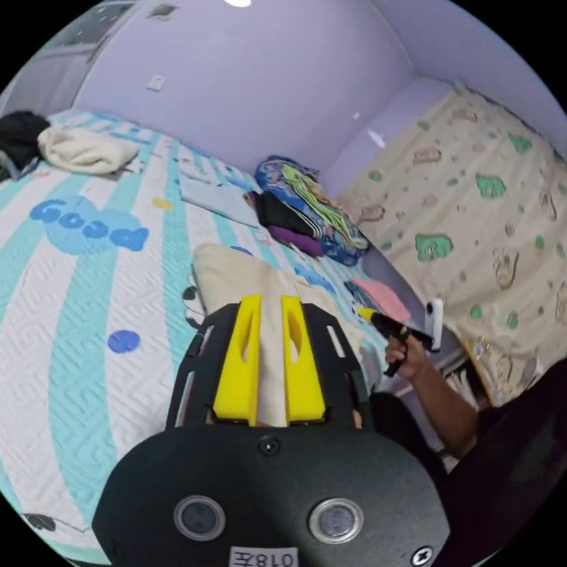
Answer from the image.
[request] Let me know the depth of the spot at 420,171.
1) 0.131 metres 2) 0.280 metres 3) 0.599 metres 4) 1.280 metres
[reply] 4) 1.280 metres
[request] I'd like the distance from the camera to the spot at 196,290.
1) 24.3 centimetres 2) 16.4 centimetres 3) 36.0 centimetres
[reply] 3) 36.0 centimetres
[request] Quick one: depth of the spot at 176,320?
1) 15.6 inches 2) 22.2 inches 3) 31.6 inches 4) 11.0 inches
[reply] 4) 11.0 inches
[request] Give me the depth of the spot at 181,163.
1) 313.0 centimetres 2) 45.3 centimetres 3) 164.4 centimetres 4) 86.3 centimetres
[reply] 4) 86.3 centimetres
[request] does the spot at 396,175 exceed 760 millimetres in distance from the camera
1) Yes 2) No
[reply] 1) Yes
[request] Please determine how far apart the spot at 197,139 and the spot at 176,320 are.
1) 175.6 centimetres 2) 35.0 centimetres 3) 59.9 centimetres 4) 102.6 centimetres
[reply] 1) 175.6 centimetres
